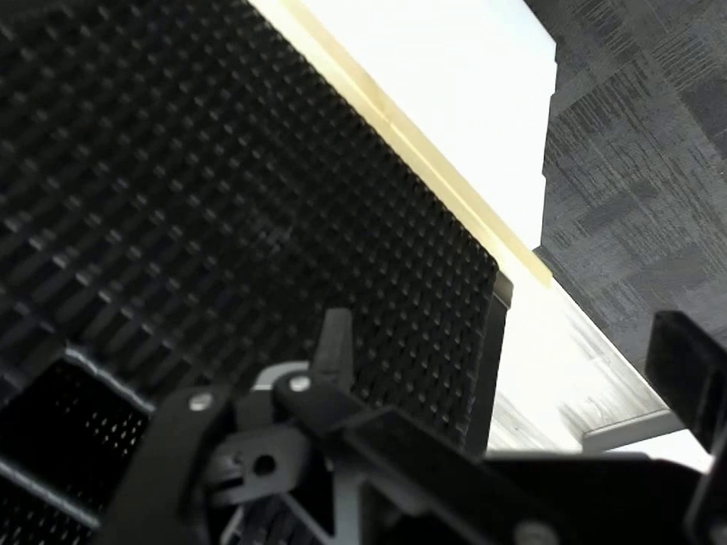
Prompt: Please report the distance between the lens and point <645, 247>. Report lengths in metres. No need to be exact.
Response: 1.43 metres

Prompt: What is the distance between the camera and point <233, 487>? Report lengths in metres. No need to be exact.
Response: 0.11 metres

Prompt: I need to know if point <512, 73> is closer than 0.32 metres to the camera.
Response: No

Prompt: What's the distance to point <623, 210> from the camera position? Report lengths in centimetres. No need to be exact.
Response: 138 centimetres

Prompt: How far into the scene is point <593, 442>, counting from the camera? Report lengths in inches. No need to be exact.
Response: 75 inches

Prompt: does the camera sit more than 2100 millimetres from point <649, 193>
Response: No

